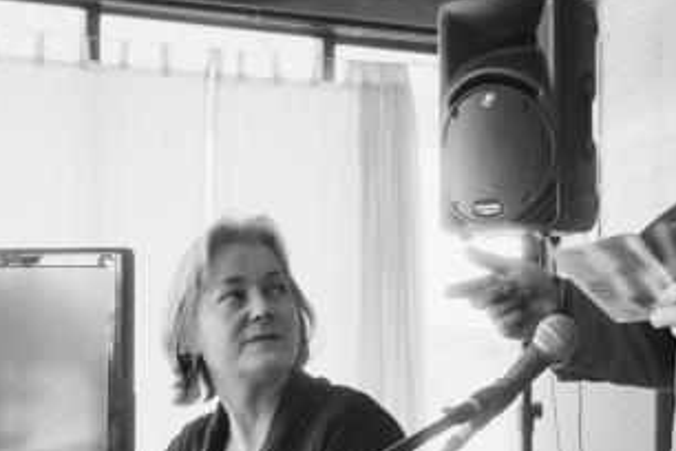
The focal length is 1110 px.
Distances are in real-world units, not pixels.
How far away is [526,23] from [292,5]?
1564mm

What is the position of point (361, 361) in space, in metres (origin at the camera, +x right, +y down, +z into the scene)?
(0.09, 0.50, 4.12)

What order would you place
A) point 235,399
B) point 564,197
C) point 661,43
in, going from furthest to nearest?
point 661,43 → point 564,197 → point 235,399

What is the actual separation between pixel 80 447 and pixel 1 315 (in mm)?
306

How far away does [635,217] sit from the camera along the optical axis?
3799 millimetres

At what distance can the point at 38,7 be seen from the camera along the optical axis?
401 cm

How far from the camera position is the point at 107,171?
3960 mm

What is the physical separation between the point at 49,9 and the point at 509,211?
208cm

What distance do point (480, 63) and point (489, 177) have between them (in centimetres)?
29

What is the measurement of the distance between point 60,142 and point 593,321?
2834 millimetres

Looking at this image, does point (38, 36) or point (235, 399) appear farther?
point (38, 36)

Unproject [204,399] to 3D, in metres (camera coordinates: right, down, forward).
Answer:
(-0.22, 0.29, 1.85)

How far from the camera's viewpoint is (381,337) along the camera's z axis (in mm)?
4139

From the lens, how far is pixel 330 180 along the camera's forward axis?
13.8ft

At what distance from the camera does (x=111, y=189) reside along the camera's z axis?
13.0ft

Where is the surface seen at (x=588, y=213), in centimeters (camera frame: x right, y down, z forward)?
(61, -3, 266)

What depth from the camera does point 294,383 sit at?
162 centimetres

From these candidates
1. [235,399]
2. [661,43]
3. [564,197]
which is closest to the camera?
[235,399]

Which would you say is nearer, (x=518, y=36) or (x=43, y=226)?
(x=518, y=36)

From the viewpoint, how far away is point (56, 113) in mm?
3918

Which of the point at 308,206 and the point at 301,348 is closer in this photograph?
the point at 301,348

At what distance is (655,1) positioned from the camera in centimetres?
371

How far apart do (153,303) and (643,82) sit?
1.86m
